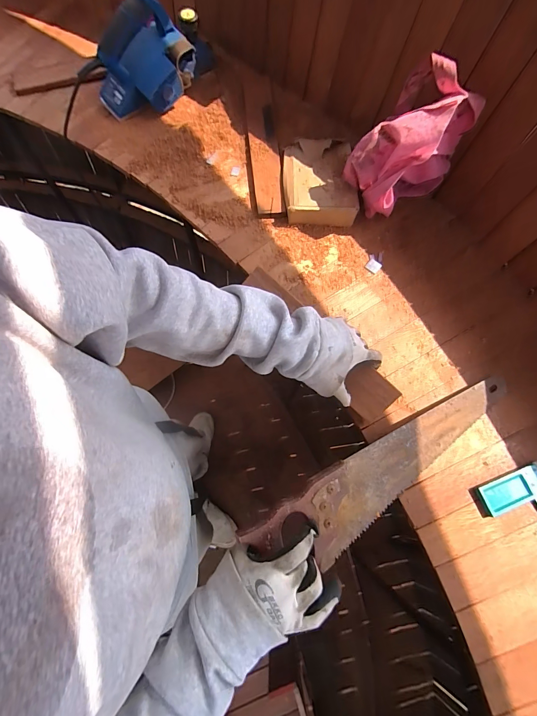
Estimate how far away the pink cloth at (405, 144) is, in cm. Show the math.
Edges: (466, 90), (367, 217)
Physical size ≈ 27.8 cm
Size in the image = √((466 − 367)² + (217 − 90)²) = 161 px
Focal length ≈ 310 px
Distance from the camera = focal length × physical size / size in the image = 310 × 27.8 / 161 = 53.5 cm
